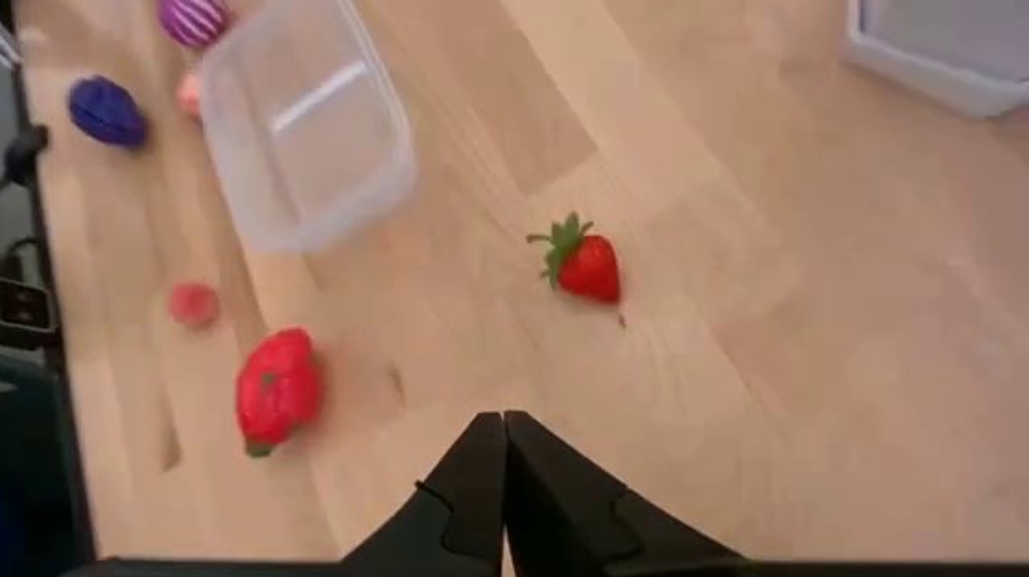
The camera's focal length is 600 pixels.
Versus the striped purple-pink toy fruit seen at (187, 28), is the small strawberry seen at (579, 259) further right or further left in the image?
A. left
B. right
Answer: B. right
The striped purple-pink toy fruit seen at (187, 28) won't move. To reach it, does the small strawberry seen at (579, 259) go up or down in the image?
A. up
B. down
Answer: A. up
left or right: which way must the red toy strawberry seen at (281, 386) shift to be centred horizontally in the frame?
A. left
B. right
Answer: B. right
